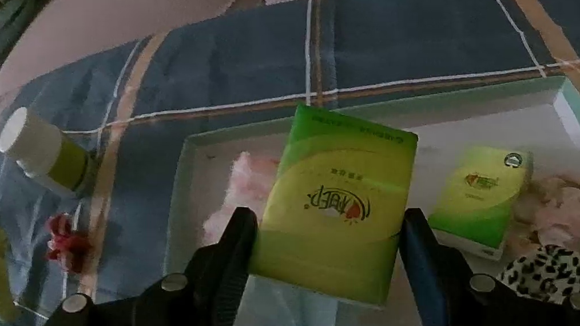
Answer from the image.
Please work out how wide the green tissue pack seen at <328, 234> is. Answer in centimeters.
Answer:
Roughly 4.4cm.
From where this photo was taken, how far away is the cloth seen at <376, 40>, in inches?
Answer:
12.5in from the camera.
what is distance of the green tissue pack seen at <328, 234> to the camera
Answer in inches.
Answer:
4.3in or so.
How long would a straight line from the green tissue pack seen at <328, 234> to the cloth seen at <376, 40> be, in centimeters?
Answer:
24.1cm or so.
